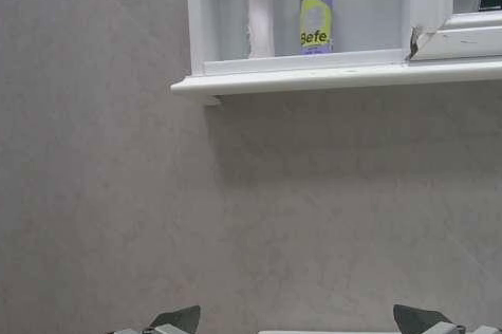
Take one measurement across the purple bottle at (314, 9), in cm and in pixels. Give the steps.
True span ≈ 4.0 cm
Opposite edges: (301, 9), (332, 9)
Span in pixels = 332 - 301 = 31 px
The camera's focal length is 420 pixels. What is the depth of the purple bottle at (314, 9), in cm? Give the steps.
Depth = focal length * true span / span in pixels = 420 * 4.0 / 31 = 54.2 cm
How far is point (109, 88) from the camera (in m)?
0.671
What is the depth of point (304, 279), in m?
0.667
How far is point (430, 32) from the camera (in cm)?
48.7
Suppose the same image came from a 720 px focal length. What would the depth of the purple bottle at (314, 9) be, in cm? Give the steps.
Depth = focal length * true span / span in pixels = 720 * 4.0 / 31 = 92.9 cm
